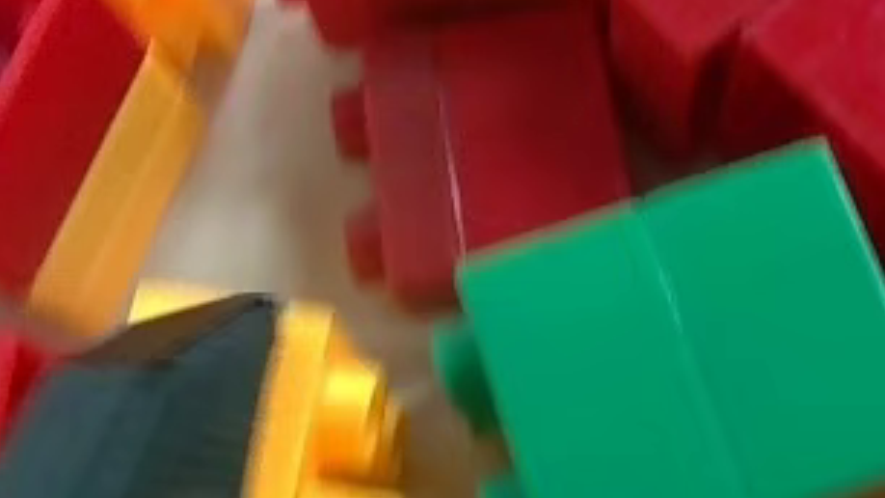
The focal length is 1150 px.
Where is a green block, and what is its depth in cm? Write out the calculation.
Pixel: (793, 331)
Endpoints: (734, 173), (858, 488)
Span in pixels = √((858 - 734)² + (488 - 173)²) = 339 px
Real span ≈ 2.9 cm
Distance from the camera = focal length · real span / span in pixels = 1150 · 2.9 / 339 = 9.8 cm
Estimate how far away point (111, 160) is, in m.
0.122
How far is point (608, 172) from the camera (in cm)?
12.2
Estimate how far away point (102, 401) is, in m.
0.077
